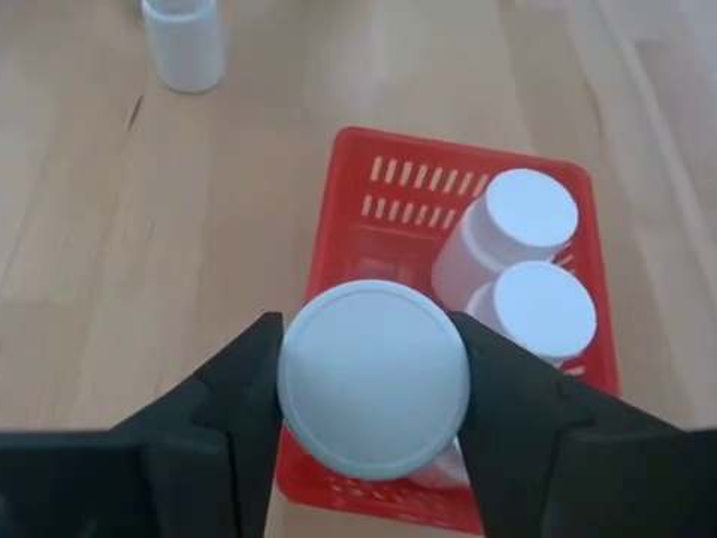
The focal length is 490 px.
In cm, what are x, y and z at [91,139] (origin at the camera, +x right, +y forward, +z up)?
(-14.8, 25.6, 7.2)

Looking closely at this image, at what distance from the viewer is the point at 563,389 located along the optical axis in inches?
2.97

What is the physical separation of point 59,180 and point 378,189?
0.17 m

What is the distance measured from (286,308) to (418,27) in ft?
0.75

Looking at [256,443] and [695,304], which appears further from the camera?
[695,304]

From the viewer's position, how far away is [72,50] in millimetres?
284

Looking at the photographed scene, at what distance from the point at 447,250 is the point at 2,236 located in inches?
8.38

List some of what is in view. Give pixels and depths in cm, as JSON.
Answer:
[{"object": "basket", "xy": [372, 202], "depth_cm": 24.2}]

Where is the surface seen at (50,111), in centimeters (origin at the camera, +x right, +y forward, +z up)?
(-17.6, 26.0, 9.0)

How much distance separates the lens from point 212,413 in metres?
0.06

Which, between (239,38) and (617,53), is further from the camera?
(617,53)

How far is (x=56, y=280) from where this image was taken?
0.21 metres

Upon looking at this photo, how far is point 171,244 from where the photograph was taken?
0.765 feet

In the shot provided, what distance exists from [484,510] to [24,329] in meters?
0.21

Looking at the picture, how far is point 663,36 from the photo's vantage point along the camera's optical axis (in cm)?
37.1

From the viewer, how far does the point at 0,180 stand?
23.5 centimetres

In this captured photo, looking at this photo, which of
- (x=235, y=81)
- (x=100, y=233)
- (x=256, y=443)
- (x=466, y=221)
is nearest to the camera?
(x=256, y=443)

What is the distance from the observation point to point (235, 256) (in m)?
0.24
